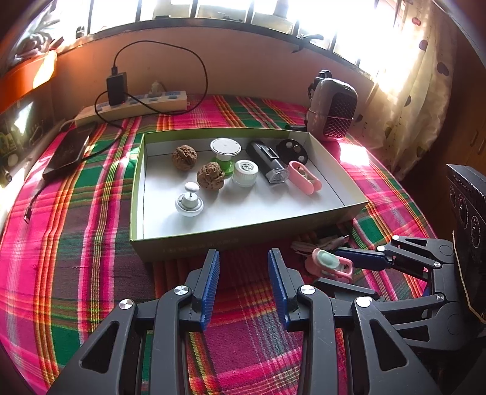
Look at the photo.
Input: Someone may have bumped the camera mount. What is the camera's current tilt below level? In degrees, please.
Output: about 45 degrees
